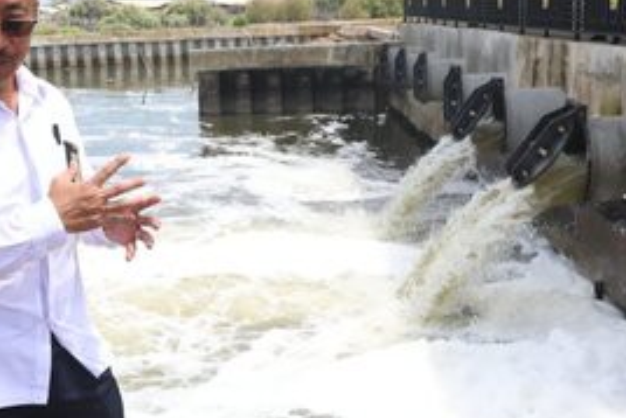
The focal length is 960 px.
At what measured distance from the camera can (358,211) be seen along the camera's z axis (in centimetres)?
1290

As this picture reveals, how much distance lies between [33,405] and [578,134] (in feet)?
25.6

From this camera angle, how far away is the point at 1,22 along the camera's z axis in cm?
192

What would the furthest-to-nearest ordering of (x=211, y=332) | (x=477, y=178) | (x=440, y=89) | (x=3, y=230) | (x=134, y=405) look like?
(x=440, y=89), (x=477, y=178), (x=211, y=332), (x=134, y=405), (x=3, y=230)

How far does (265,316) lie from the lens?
8.27 m

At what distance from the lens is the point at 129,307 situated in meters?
8.40

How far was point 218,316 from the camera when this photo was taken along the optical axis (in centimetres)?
828

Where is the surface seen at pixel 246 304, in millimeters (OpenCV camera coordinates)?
(-599, 847, 8517)

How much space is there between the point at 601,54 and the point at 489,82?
118 inches

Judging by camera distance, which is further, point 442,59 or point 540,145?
point 442,59

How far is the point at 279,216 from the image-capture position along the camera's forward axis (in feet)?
40.9

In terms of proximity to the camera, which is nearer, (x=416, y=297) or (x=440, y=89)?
(x=416, y=297)

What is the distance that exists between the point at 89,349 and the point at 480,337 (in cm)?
571

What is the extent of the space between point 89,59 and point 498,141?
3457 centimetres

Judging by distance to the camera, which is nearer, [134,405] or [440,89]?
[134,405]

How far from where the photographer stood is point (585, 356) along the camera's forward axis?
6.72 meters

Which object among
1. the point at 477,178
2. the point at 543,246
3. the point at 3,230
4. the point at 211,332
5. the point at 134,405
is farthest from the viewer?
the point at 477,178

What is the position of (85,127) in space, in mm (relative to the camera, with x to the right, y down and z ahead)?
(-5815, -2083, 23904)

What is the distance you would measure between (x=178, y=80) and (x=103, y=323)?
3103cm

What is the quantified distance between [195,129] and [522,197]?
14.8m

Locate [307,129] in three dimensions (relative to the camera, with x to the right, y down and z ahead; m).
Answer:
(-0.15, -1.79, 21.49)

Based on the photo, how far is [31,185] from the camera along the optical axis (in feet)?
6.57

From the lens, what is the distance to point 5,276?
1.87 metres
